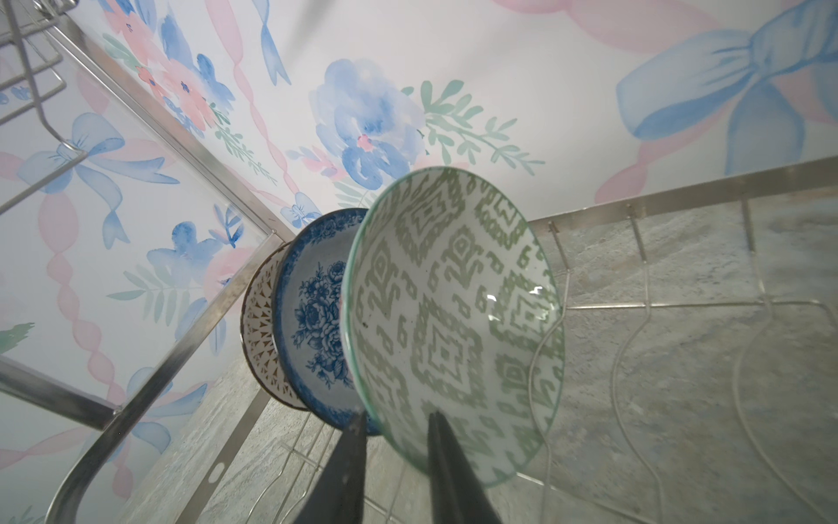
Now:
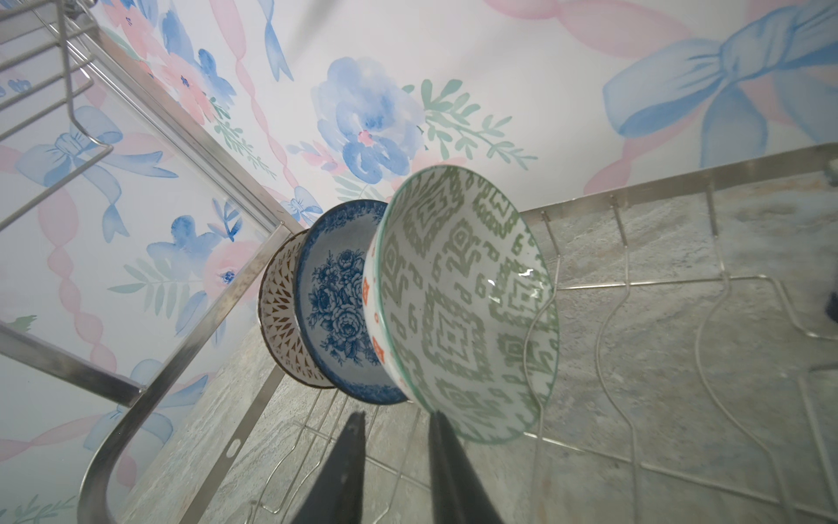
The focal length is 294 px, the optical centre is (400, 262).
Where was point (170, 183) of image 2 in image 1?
[172, 189]
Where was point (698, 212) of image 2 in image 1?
[726, 221]
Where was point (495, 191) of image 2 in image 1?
[500, 197]
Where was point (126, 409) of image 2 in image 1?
[99, 432]
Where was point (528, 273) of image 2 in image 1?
[534, 291]
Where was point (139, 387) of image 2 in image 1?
[114, 408]
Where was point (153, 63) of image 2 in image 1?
[154, 69]
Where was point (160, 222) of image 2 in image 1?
[161, 228]
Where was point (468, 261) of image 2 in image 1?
[468, 272]
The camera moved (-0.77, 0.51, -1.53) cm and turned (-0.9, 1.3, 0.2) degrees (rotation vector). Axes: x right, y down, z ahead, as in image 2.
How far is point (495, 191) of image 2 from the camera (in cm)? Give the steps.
In image 1: (500, 197)
Lens distortion: small
Without the rotation = (500, 197) rotated by (0.9, -1.3, -0.2) degrees = (493, 192)
Shift in x = 493 - 495 = -2 px, too small to triangulate
Estimated depth ≈ 16.9 cm
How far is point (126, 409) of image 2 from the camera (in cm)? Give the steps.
In image 1: (99, 432)
Lens distortion: small, but non-square pixels can throw off triangulation
Estimated depth ≈ 19.1 cm
